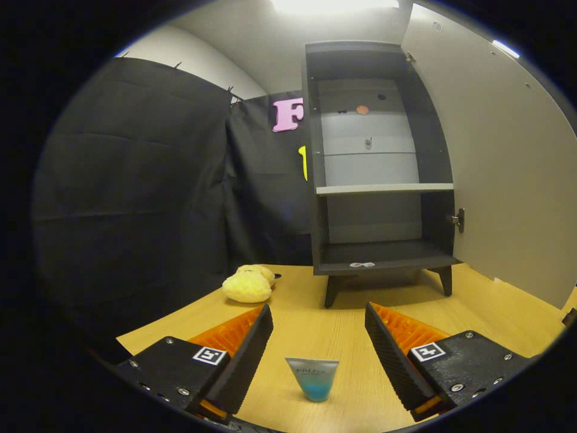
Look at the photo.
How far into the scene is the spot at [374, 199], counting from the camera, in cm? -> About 23.0 cm.
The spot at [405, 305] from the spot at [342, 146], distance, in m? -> About 0.231 m.
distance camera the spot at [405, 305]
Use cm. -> About 15.1 cm.
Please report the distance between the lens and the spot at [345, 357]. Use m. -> About 0.102 m.
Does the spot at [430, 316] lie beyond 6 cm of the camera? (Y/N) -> Y.
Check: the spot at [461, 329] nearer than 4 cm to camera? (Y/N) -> N.
